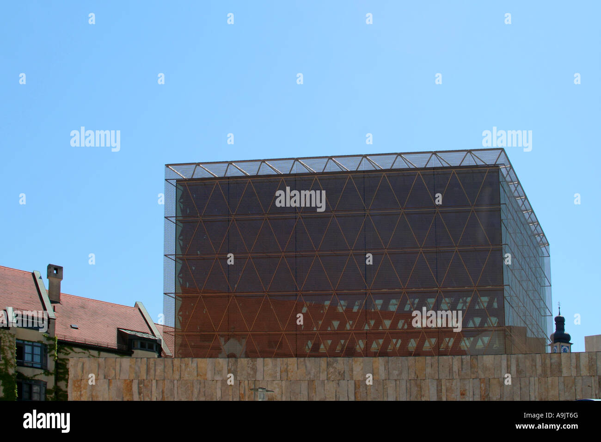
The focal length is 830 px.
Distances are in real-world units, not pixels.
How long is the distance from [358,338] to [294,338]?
13.1 feet

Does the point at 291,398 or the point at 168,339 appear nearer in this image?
the point at 291,398

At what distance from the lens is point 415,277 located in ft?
170

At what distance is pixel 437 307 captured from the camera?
50969 mm

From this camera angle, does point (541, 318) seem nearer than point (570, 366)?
No

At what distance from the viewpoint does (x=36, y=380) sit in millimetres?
53312

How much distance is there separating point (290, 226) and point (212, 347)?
914cm

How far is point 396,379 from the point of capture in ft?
159

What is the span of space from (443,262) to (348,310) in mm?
6559

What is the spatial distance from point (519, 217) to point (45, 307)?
33.6 m

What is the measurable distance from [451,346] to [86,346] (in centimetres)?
2512

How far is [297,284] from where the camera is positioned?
52531mm

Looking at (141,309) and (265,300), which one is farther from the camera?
(141,309)

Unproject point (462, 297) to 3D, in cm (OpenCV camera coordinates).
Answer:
(989, 466, 5112)

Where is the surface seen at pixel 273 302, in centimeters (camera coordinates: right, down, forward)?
(-167, 514, 5259)

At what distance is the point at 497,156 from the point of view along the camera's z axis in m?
52.7

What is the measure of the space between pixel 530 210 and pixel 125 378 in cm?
3239

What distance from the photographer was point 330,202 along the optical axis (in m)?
53.7

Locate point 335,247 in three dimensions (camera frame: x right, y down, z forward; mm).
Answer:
(2220, 1690, 53094)

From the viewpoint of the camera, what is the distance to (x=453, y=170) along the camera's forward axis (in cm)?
5266

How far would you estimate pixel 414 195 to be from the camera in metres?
52.8
